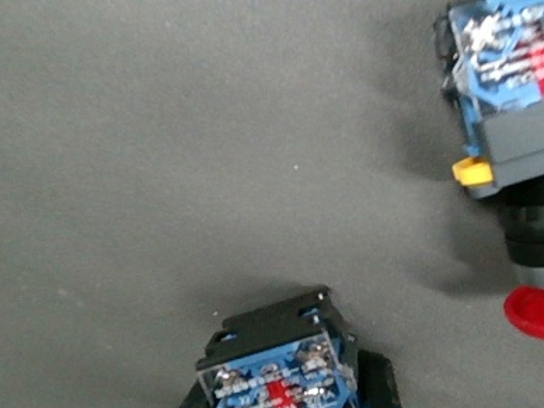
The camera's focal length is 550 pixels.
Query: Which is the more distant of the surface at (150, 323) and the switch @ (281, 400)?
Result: It's the surface at (150, 323).
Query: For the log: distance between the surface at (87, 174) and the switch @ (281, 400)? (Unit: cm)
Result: I'd say 8.0 centimeters.
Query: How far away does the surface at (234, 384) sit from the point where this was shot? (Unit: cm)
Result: It's about 13.0 centimeters away.
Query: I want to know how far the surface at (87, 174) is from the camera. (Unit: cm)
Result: Its depth is about 15.4 centimeters.
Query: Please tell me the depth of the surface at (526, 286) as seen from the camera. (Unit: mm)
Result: About 124 millimeters.
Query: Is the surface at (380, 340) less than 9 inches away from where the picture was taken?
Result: yes
